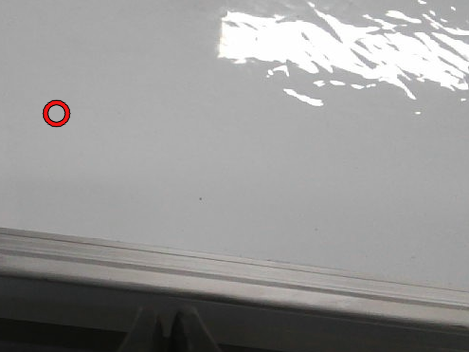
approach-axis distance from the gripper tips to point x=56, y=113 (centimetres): 11.4
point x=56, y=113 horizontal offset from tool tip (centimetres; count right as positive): -4.8
